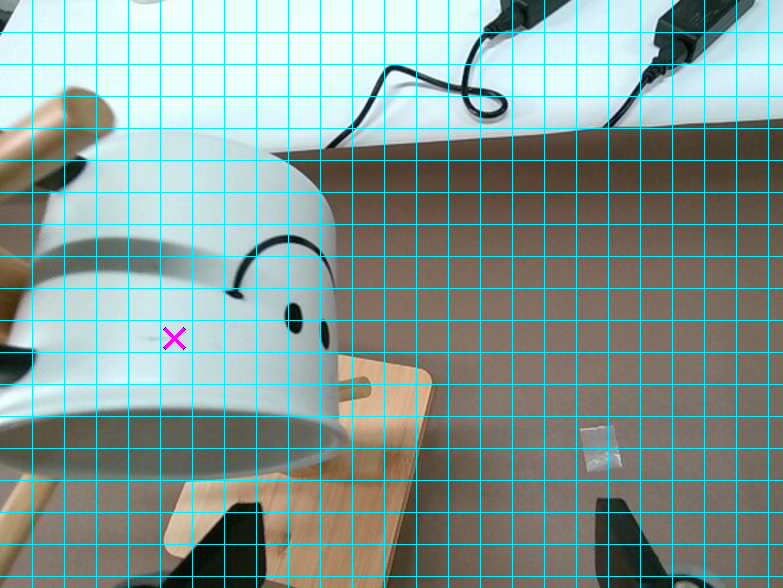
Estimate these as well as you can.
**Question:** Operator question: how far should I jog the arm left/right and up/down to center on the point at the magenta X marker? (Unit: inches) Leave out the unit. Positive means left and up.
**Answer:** [2.3, 2.2]

